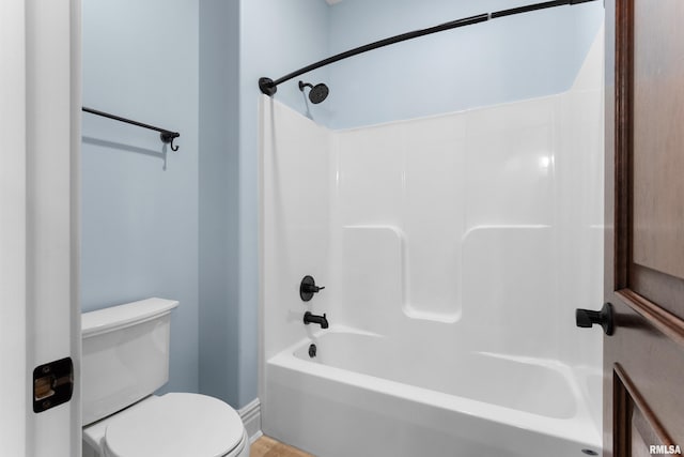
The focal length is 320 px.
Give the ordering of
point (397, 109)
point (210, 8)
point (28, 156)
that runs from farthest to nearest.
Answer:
point (397, 109)
point (210, 8)
point (28, 156)

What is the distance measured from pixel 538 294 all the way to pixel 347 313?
1.18 meters

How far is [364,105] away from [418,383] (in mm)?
1874

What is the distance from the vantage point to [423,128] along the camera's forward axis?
2.01 m

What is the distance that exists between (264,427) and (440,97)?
2165 millimetres

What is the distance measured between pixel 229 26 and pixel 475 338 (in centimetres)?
218

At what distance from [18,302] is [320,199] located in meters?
1.87

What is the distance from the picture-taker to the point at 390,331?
2.08 m

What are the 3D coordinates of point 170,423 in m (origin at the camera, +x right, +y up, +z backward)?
(-0.59, -0.67, -1.08)

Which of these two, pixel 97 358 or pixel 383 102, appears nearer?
pixel 97 358

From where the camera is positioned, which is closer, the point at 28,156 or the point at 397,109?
the point at 28,156

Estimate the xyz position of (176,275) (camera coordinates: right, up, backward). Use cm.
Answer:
(-81, -23, -155)

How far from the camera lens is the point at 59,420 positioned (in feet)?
1.24

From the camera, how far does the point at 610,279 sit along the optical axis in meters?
0.65

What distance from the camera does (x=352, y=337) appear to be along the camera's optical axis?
2.15 meters

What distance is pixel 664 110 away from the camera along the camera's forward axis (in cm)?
42

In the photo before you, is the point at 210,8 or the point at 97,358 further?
the point at 210,8

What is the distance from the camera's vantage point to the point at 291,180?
191 cm

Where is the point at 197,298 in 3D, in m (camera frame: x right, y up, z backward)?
(-0.75, -0.36, -1.65)

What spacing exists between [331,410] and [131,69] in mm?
1736

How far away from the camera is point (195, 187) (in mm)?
1628

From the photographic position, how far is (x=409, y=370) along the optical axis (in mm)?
1990

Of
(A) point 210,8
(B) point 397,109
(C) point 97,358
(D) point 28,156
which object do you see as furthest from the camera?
(B) point 397,109
